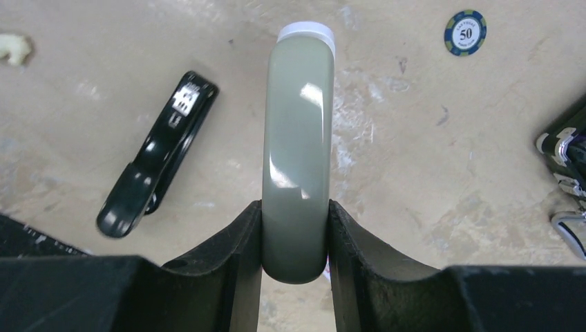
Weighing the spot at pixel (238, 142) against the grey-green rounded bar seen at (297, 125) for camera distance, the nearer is the grey-green rounded bar seen at (297, 125).
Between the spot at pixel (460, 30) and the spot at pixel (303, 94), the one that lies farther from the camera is the spot at pixel (460, 30).
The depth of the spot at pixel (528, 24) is 28 cm.
